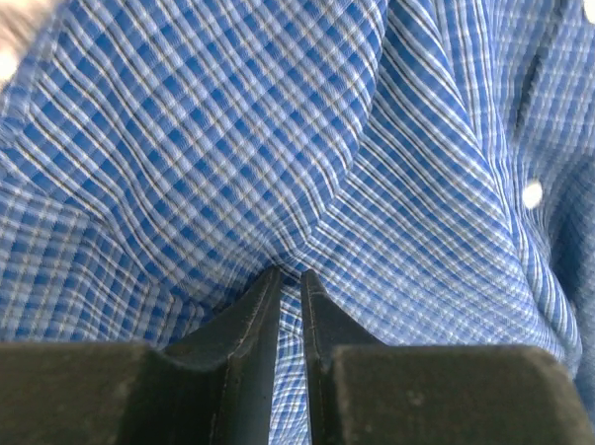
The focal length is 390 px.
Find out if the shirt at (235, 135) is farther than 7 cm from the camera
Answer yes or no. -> Yes
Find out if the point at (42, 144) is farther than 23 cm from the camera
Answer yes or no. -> No
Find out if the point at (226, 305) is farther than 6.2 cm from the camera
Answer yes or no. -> Yes
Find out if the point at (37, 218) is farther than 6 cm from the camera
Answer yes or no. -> Yes
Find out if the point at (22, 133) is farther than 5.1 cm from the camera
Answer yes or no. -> Yes
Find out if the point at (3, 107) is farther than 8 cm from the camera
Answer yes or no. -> Yes
